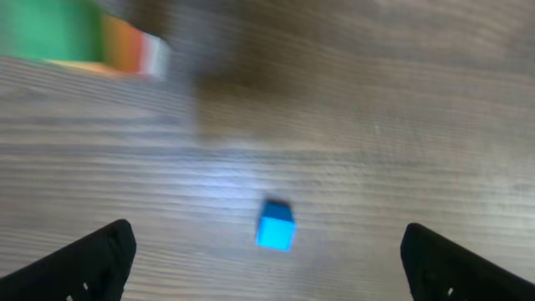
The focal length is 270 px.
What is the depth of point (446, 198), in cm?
24.1
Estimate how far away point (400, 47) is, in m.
0.207
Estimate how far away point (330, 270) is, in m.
0.256
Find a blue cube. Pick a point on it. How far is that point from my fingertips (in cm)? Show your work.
Where the fingertips would meet: pixel (267, 237), depth: about 9.9 cm
Blue cube: pixel (276, 234), depth: about 21.6 cm
Ahead = object depth - fingertip depth = 21.6 - 9.9 = 11.7 cm
Right of the fingertips: about 0.8 cm
Down from the fingertips: about 3.3 cm
Distance = sqrt(ahead^2 + right^2 + down^2) = sqrt(11.7^2 + 0.8^2 + 3.3^2) = 12.2 cm
